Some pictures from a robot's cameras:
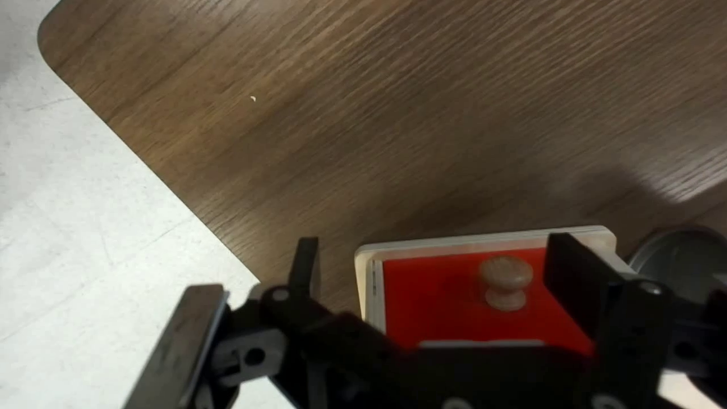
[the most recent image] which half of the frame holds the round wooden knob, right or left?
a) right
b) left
a)
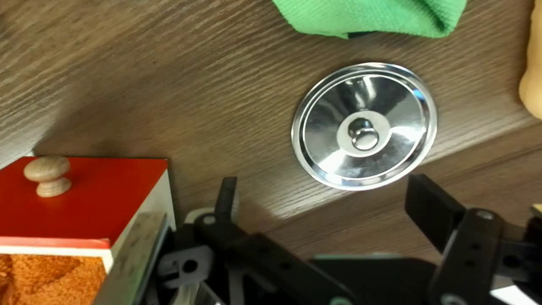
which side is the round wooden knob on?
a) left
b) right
a)
